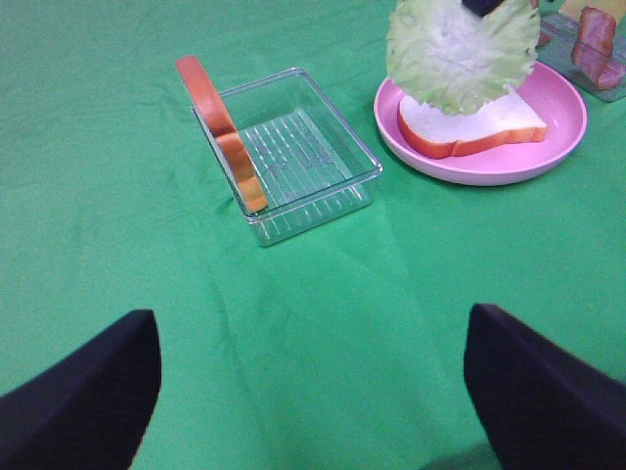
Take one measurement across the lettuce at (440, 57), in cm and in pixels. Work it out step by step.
Physical size ≈ 12.4 cm
Edge pixels: (386, 57), (536, 57)
Size in pixels = 536 − 386 = 150 px
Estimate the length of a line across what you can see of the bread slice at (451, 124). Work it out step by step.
Physical size ≈ 14.3 cm
Edge pixels: (399, 127), (543, 121)
Size in pixels = √((543 − 399)² + (127 − 121)²) = 144 px
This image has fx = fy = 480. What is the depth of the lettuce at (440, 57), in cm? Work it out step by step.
Depth = focal length × physical size / size in pixels = 480 × 12.4 / 150 = 39.7 cm
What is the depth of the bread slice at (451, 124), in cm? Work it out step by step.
Depth = focal length × physical size / size in pixels = 480 × 14.3 / 144 = 47.7 cm
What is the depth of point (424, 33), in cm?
41.2
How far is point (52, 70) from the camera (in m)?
0.673
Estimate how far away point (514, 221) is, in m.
0.442
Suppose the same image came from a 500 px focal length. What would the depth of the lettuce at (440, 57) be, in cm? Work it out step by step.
Depth = focal length × physical size / size in pixels = 500 × 12.4 / 150 = 41.3 cm
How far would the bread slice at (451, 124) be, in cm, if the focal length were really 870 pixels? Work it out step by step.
Depth = focal length × physical size / size in pixels = 870 × 14.3 / 144 = 86.4 cm
